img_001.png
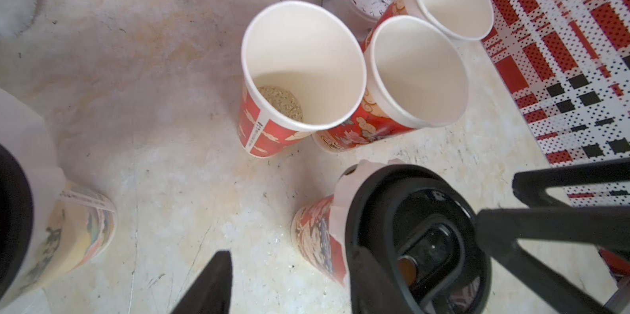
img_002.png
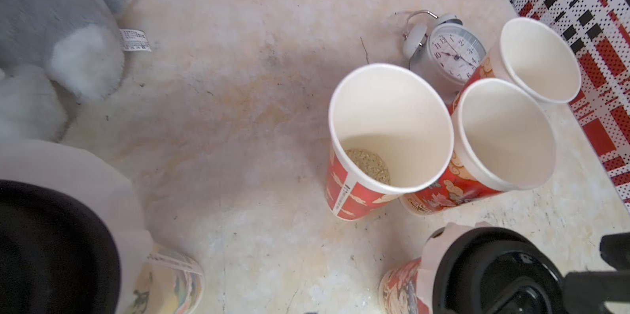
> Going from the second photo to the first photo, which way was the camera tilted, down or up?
down
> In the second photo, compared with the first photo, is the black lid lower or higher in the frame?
lower
